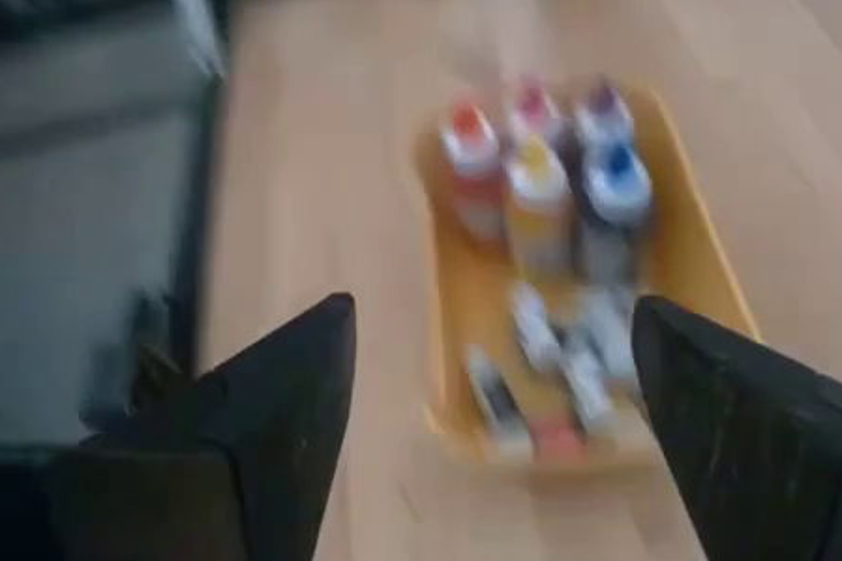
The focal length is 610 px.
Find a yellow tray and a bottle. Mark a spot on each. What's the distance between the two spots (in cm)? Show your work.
Yellow tray: at (687, 269), depth ≈ 30.8 cm
Bottle: at (541, 220), depth ≈ 30.8 cm
Offset in the image plane ≈ 7.8 cm
Depth offset = 30.8 - 30.8 = 0.0 cm
Total distance = √(offset in the image plane² + depth offset²) = √(7.8² + 0.0²) = 7.8 cm
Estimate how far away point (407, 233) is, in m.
0.417
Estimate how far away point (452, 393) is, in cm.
30.7
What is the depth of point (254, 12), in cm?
60.8
